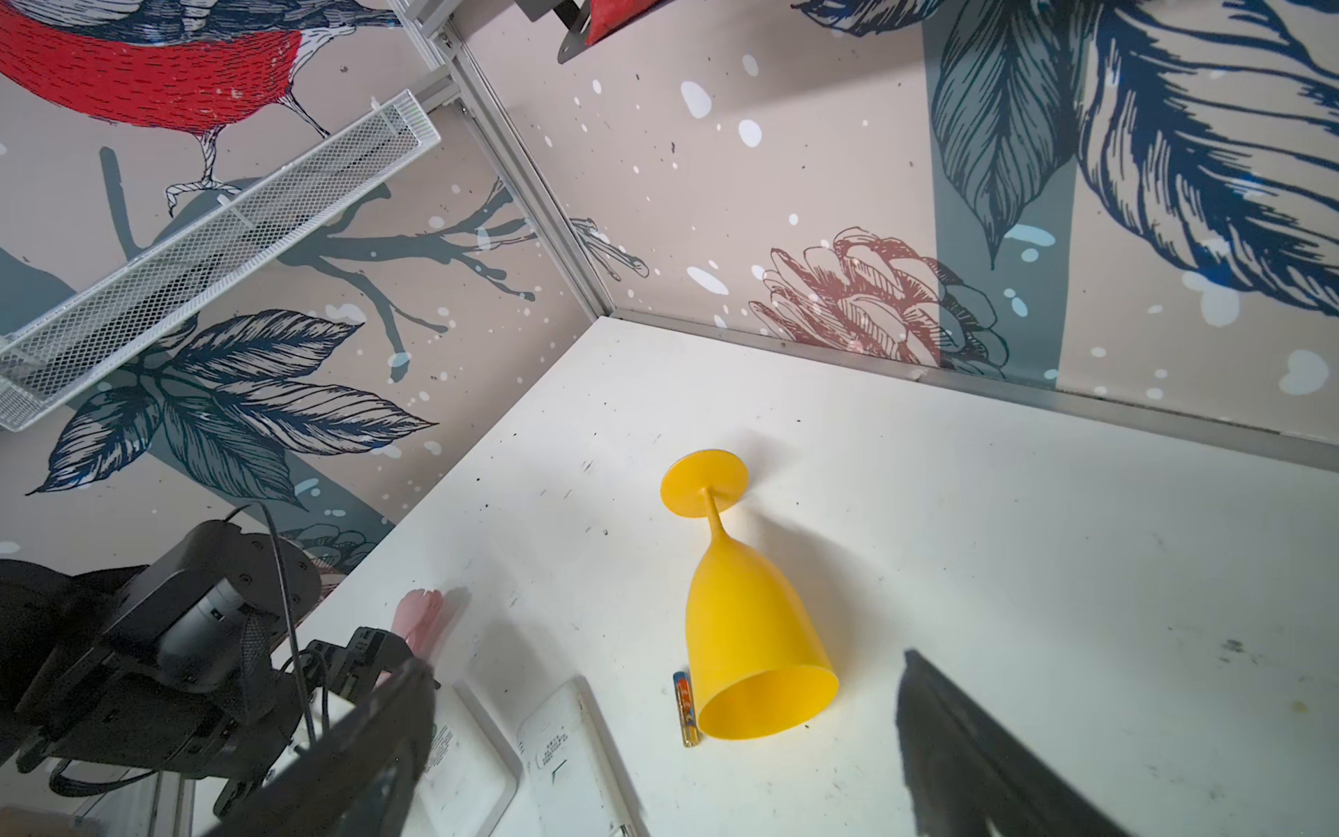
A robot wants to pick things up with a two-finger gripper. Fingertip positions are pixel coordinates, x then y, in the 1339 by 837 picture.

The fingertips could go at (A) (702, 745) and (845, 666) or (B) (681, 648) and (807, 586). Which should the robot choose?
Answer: B

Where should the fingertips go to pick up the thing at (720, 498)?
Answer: [[681, 604], [788, 552]]

